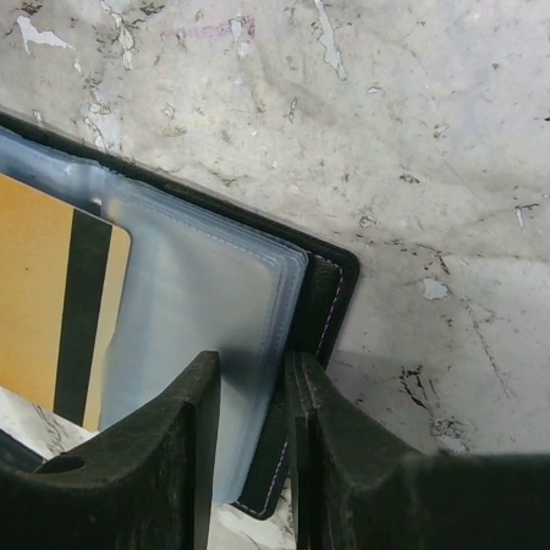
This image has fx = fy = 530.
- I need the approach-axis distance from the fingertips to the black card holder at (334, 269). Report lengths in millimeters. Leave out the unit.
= 11
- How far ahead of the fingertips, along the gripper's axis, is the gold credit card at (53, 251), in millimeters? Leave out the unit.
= 31
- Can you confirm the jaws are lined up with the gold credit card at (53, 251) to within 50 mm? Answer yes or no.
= no
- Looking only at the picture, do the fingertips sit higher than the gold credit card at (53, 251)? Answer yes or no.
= no
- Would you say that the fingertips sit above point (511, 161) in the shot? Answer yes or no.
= no
